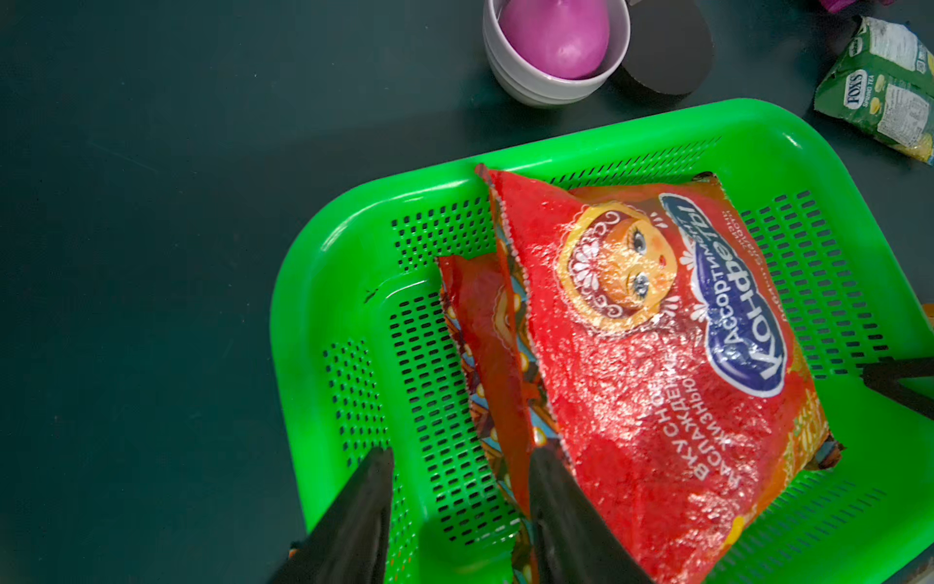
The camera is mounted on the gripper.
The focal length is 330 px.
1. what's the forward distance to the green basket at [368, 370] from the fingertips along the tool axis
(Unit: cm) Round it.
10 centimeters
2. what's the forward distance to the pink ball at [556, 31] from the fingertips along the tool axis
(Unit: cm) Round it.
22 centimeters
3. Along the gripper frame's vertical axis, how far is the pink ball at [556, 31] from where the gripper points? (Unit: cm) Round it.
Up 13 centimeters
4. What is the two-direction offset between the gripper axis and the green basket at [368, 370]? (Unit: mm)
Left 61 millimeters, down 54 millimeters
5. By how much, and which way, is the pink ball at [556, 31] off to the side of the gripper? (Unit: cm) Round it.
Right 7 centimeters
